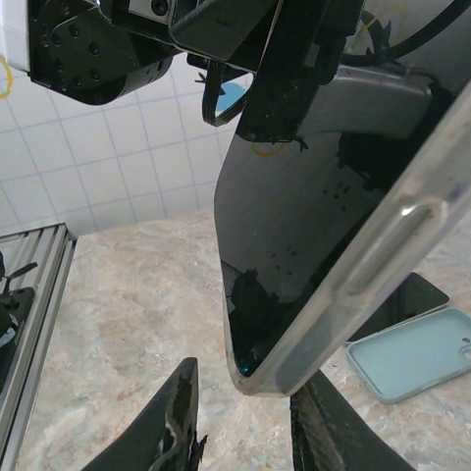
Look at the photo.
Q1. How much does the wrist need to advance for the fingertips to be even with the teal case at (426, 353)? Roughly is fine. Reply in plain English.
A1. Only counting the approach direction, the teal case at (426, 353) is forward of the fingertip plane by 9 inches.

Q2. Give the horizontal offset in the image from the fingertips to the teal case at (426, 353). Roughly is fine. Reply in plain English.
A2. The lateral shift required before the jaws line up with the teal case at (426, 353) is 8 inches right.

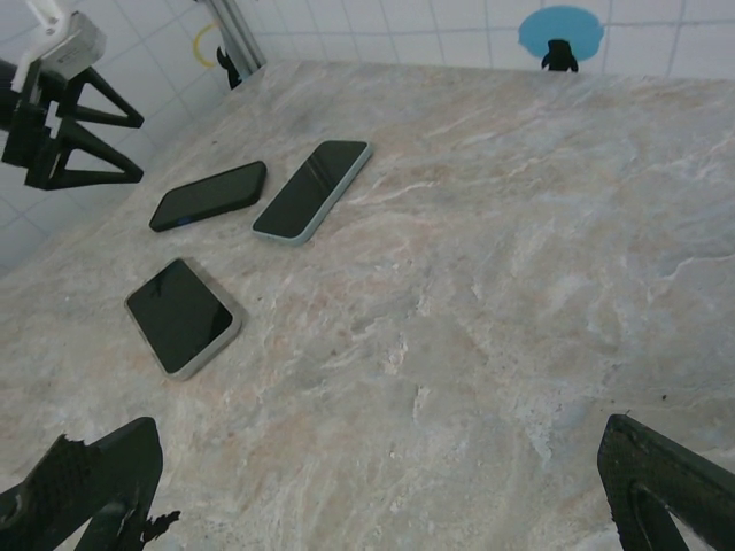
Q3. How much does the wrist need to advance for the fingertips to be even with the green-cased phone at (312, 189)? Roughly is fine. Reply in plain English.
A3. Only counting the approach direction, the green-cased phone at (312, 189) is forward of the fingertip plane by 15 inches.

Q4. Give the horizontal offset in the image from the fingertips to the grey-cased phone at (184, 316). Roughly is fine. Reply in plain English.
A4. The lateral shift required before the jaws line up with the grey-cased phone at (184, 316) is 7 inches left.

